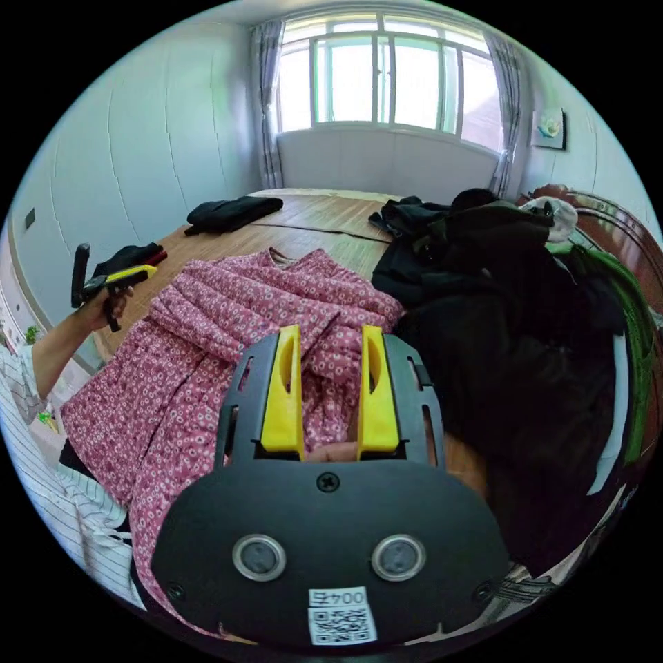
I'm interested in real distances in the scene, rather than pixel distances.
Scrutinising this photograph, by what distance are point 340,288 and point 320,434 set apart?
258 millimetres

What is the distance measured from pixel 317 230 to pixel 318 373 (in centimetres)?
70.2

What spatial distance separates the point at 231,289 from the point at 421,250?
55.2cm

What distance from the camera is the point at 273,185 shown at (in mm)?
2144

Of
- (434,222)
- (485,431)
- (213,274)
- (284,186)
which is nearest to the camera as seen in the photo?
(485,431)

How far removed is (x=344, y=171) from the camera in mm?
1791

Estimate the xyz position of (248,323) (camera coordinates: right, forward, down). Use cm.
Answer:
(-14.3, 30.8, -2.6)

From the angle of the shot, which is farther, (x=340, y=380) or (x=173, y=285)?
(x=173, y=285)

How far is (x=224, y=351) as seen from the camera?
0.295 metres

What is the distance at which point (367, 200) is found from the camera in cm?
109.7

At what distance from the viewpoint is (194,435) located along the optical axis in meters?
0.230

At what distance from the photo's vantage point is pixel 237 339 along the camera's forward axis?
0.990 ft

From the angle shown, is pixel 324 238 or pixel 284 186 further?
pixel 284 186

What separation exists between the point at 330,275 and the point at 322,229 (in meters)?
0.429

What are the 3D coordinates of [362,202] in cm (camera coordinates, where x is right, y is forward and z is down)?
(18.8, 105.3, -87.1)

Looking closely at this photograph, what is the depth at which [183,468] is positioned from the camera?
190 mm

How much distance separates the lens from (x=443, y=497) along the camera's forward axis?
0.127ft

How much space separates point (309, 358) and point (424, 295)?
0.983 feet

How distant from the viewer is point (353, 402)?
0.923 ft

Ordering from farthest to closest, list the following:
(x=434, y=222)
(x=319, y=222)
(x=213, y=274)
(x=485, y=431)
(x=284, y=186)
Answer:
(x=284, y=186) > (x=319, y=222) > (x=434, y=222) > (x=213, y=274) > (x=485, y=431)

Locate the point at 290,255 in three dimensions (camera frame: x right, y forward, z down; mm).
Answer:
(-149, 620, -287)

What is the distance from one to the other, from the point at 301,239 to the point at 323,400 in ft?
2.135

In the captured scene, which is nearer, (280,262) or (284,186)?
(280,262)
